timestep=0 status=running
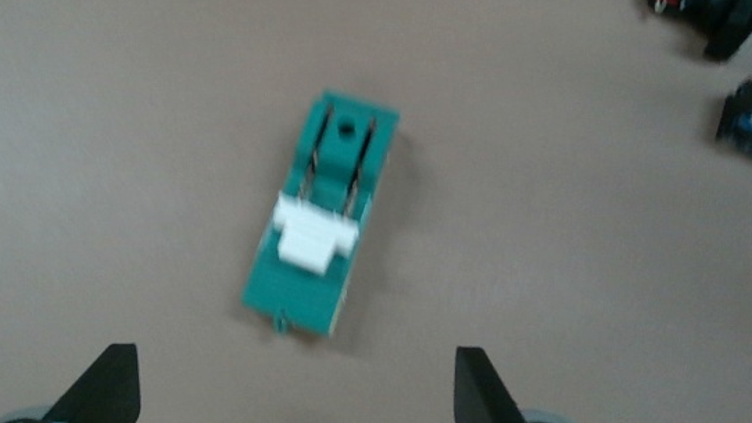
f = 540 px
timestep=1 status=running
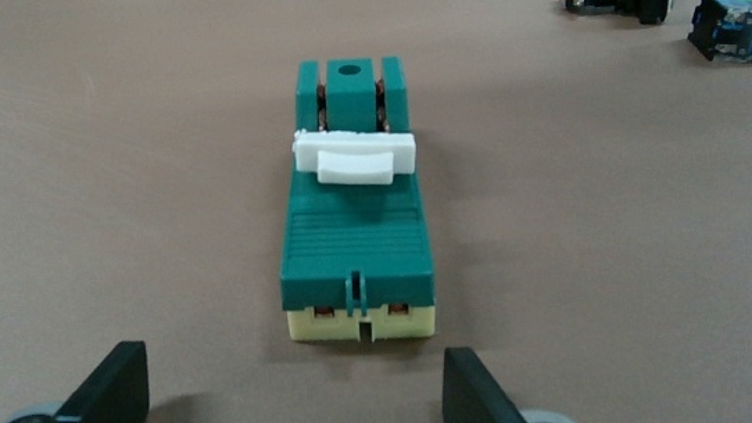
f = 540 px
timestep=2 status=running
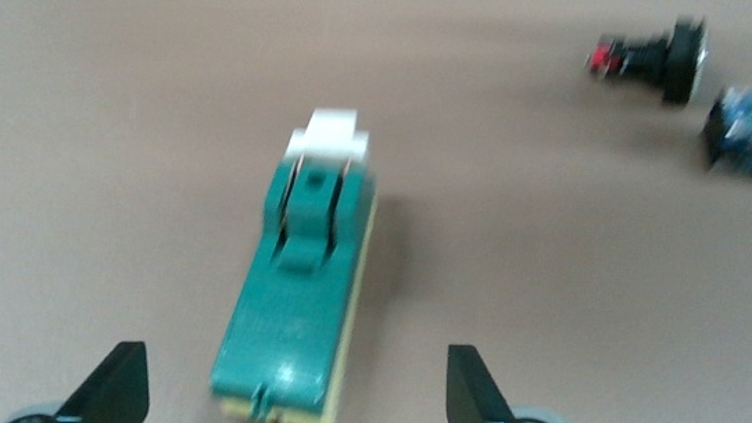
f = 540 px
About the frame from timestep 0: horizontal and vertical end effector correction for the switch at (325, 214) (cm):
right: 0.8, then up: 3.7
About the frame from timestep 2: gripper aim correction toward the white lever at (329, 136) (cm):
right: 1.0, then up: 7.2
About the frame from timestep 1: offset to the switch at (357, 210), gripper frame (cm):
right: 1.9, then up: 5.0, then forward: 0.9
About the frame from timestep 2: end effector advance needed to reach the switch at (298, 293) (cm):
5.6
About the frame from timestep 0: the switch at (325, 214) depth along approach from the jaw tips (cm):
8.3
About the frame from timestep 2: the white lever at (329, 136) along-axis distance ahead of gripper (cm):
10.1
